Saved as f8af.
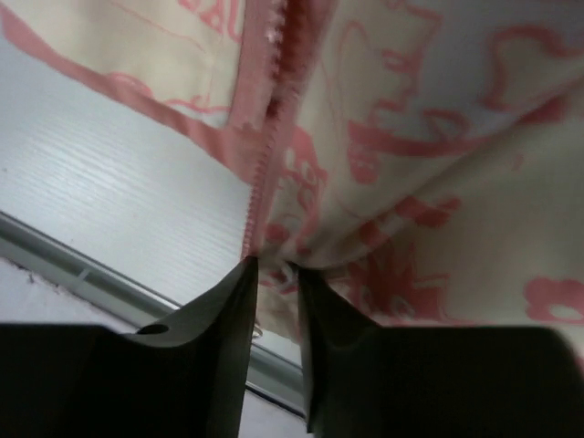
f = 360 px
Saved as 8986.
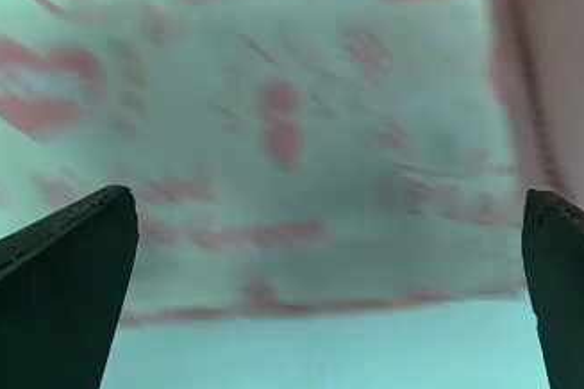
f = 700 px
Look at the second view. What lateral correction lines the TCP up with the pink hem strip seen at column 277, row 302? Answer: 1.8 centimetres left.
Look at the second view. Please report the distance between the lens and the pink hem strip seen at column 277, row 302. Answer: 22.4 centimetres.
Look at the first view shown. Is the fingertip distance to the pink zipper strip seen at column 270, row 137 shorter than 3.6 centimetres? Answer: No.
